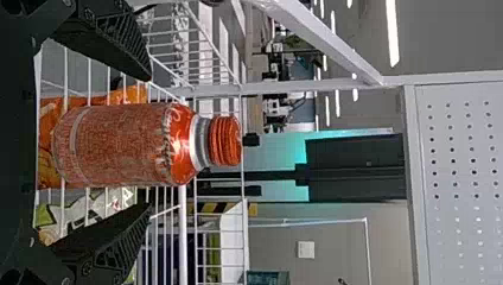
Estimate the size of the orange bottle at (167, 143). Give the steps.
Actual size ~ 13.3 cm
Edge pixels: (52, 147), (240, 142)
Apparent size = sqrt((240 - 52)**2 + (147 - 142)**2) = 188 px
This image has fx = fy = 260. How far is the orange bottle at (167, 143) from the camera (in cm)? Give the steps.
Depth = focal length * actual size / apparent size = 260 * 13.3 / 188 = 18.4 cm
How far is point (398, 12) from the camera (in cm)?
368.5
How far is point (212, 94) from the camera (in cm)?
42.3
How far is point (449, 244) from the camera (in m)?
0.349
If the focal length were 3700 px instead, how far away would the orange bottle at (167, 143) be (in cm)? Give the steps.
Depth = focal length * actual size / apparent size = 3700 * 13.3 / 188 = 261.8 cm
